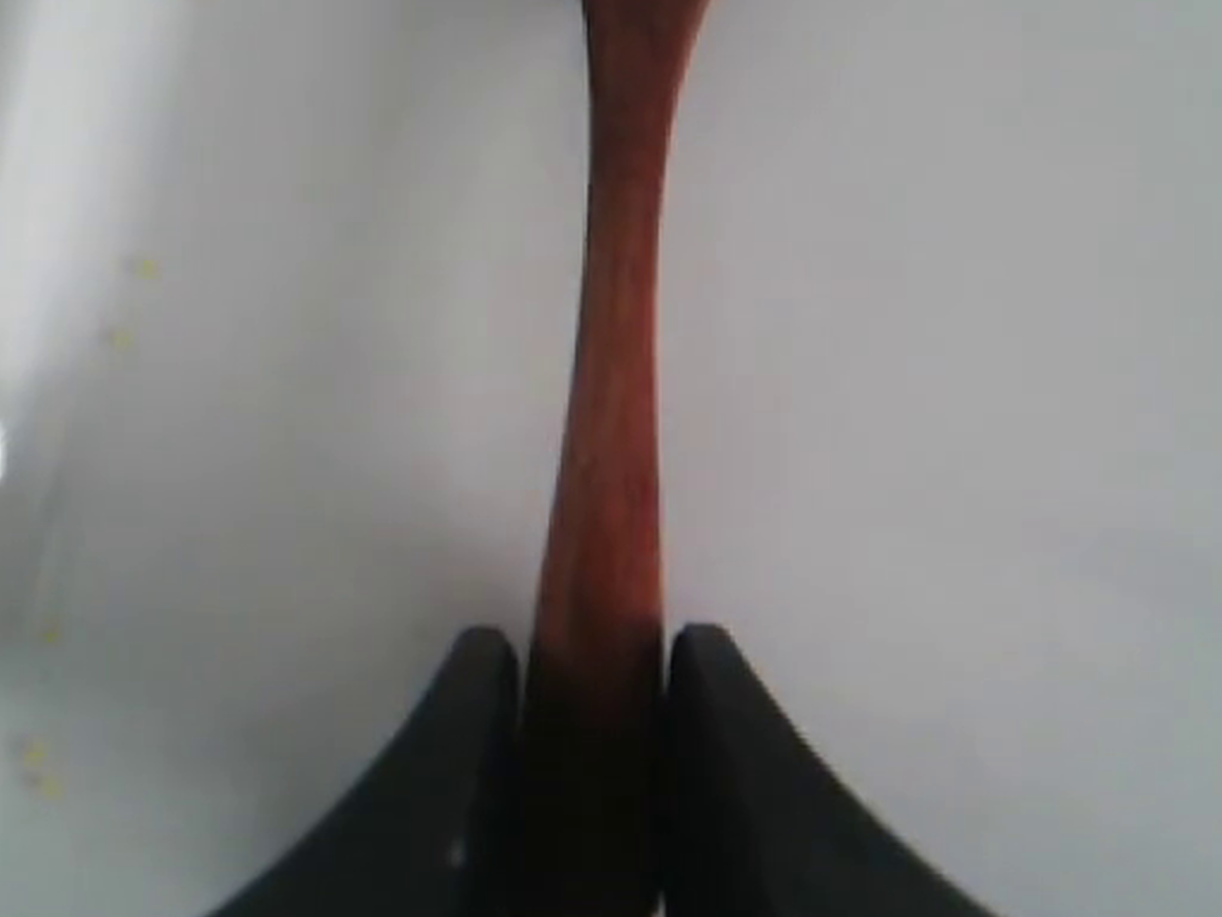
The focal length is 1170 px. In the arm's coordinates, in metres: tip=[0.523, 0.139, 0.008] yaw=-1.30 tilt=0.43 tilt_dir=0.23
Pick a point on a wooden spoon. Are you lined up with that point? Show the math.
Wooden spoon: at (605, 428)
Where the gripper would land: (590, 713)
Offset right in the picture ≈ 0.001 m
Offset up in the picture ≈ 0.029 m
Picture right, in the arm's axes = (cos(yaw), sin(yaw)) = (cos(-1.30), sin(-1.30)) = (0.267, -0.964)
Picture up, in the arm's axes = (-sin(yaw), cos(yaw)) = (0.964, 0.267)
Move = offset right · picture right + offset up · picture up = 0.001 · (0.267, -0.964) + 0.029 · (0.964, 0.267) = (0.028, 0.007) m
New position = tip + move = (0.523, 0.139) + (0.028, 0.007) = (0.551, 0.146) m
Length of the move = √(0.028² + 0.007²) = 0.029 m
Lined up (within 0.02 m)? 0.029 ≥ 0.02, so no
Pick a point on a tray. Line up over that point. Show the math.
Tray: at (1034, 357)
Where the gripper would land: (590, 713)
Offset right in the picture ≈ 0.052 m
Offset up in the picture ≈ 0.039 m
Picture right, in the arm's axes = (cos(yaw), sin(yaw)) = (cos(-1.30), sin(-1.30)) = (0.267, -0.964)
Picture up, in the arm's axes = (-sin(yaw), cos(yaw)) = (0.964, 0.267)
Move = offset right · picture right + offset up · picture up = 0.052 · (0.267, -0.964) + 0.039 · (0.964, 0.267) = (0.051, -0.040) m
New position = tip + move = (0.523, 0.139) + (0.051, -0.040) = (0.574, 0.099) m
Length of the move = √(0.051² + (-0.040)²) = 0.065 m
Lined up before moving (within 0.02 m)? 0.065 ≥ 0.02, so no
